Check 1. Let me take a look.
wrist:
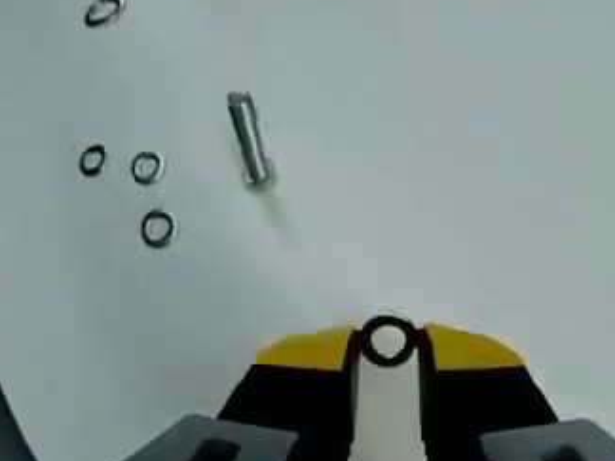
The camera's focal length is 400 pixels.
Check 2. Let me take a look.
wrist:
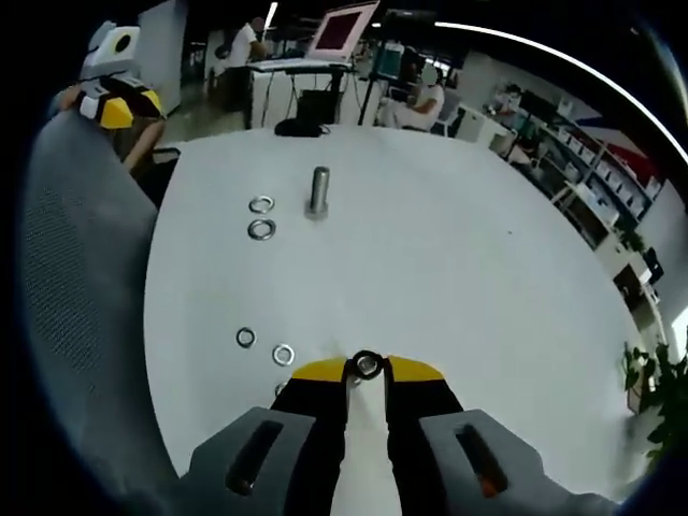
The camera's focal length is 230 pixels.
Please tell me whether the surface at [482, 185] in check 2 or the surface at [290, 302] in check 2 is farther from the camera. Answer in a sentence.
The surface at [482, 185] in check 2 is deeper.
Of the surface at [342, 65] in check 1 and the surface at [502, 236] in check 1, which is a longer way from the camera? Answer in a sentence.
The surface at [342, 65] in check 1 is further.
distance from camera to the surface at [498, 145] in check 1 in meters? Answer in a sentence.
It's about 0.200 m away.
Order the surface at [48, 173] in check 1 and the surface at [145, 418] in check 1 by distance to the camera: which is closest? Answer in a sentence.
The surface at [145, 418] in check 1 is closer.
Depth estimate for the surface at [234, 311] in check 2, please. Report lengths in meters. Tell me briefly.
Estimated at 0.187 m.
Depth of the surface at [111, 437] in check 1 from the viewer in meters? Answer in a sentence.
I'd estimate 0.154 m.
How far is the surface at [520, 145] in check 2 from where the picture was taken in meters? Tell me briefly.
Depth: 2.947 m.
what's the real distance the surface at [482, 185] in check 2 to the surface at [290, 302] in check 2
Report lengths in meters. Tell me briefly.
About 0.548 m.
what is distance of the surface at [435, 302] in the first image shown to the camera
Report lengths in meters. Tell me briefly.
Approximately 0.173 m.
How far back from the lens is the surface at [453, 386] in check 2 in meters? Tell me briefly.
0.183 m from the camera.
